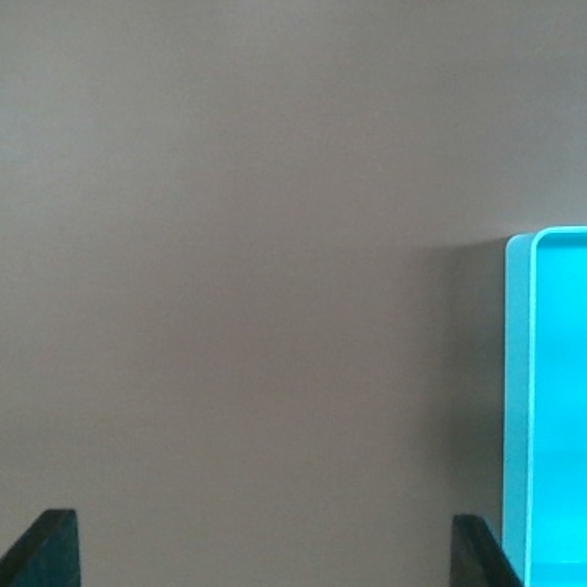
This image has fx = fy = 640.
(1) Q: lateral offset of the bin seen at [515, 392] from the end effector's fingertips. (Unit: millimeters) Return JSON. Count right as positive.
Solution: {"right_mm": 176}
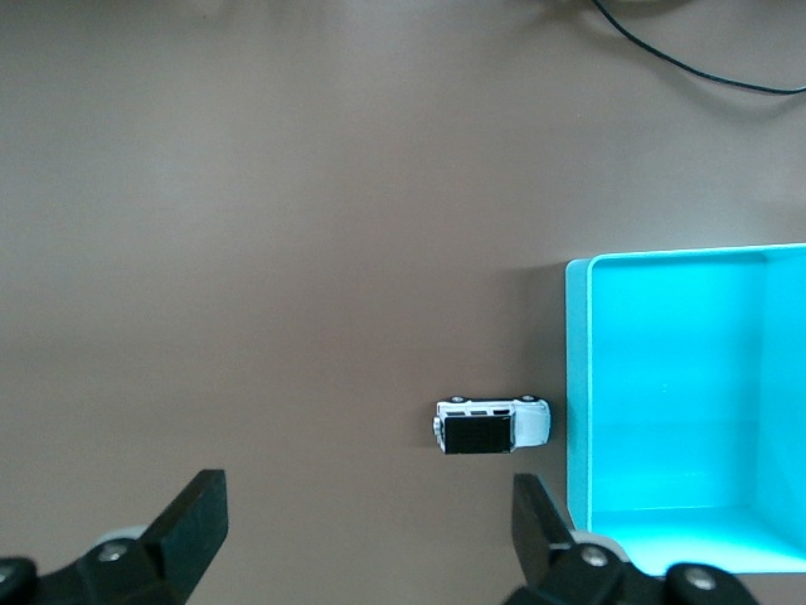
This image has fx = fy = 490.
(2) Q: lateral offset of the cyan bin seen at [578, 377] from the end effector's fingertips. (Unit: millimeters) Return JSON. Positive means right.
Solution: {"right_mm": 191}
